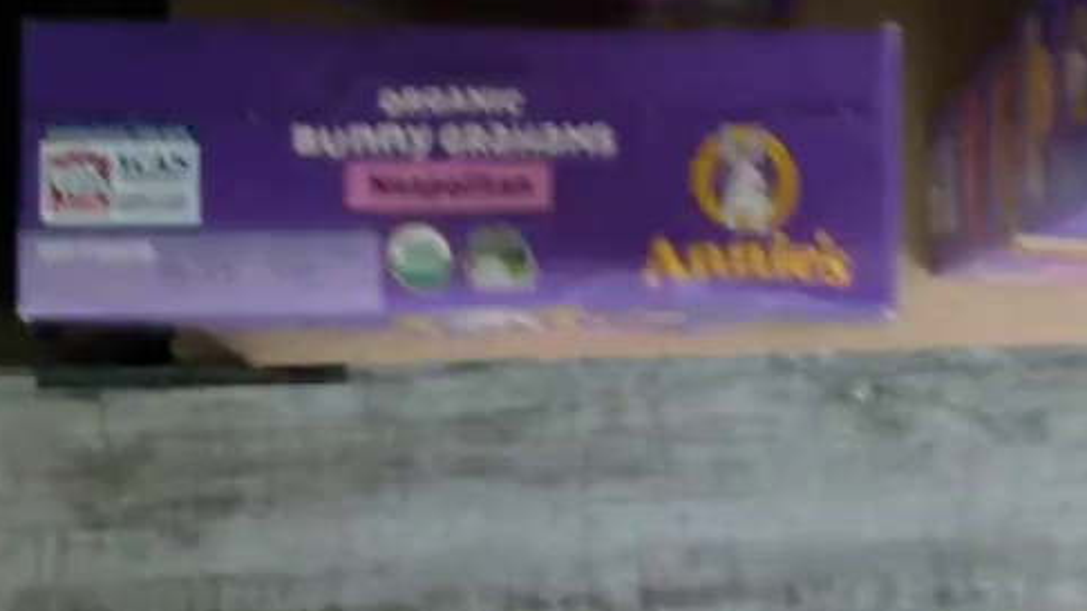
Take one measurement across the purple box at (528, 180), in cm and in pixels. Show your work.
Real size ≈ 13.5 cm
Endpoints: (24, 176), (898, 183)
Apparent size = √((898 - 24)² + (183 - 176)²) = 874 px
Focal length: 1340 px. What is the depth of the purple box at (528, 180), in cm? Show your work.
Distance from the camera = focal length × real size / apparent size = 1340 × 13.5 / 874 = 20.7 cm
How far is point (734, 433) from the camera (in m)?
0.472
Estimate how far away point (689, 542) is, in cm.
46.9
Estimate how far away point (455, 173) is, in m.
0.207
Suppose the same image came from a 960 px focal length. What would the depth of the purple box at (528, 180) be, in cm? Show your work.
Distance from the camera = focal length × real size / apparent size = 960 × 13.5 / 874 = 14.8 cm
